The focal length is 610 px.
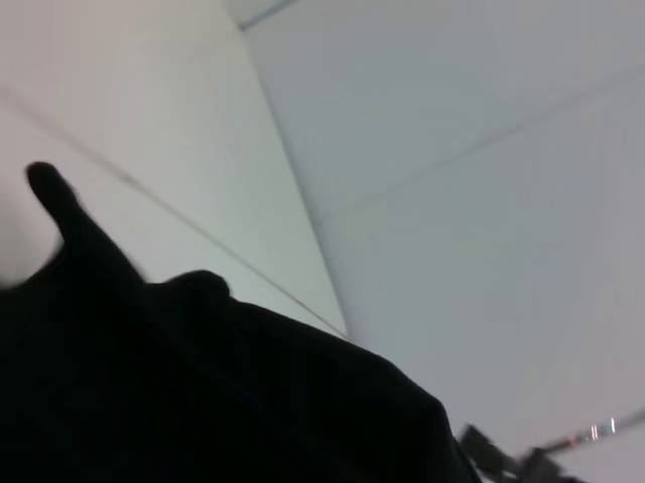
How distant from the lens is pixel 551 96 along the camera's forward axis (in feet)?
2.111

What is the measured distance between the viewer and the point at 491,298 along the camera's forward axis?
2.155 ft

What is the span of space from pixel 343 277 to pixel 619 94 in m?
0.343

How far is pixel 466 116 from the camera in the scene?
0.660 metres

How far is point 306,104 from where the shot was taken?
69.4 cm

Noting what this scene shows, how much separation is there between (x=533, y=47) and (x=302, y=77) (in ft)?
0.810

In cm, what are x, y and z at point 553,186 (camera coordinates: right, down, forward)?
(24.8, -6.1, 64.3)

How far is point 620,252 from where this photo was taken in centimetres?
63.2

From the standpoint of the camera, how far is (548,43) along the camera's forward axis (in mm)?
644

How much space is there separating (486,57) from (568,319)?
288mm

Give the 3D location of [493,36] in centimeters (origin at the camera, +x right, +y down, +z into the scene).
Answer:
(18.8, -22.1, 65.4)

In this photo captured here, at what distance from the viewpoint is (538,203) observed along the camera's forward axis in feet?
2.119

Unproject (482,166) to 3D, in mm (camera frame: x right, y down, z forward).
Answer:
(178, -84, 657)

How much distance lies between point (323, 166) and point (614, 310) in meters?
0.340

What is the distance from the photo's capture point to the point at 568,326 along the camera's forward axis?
2.106 ft

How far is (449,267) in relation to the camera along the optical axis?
0.666 meters

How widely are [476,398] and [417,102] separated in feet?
1.075

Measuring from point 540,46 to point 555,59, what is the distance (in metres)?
0.021
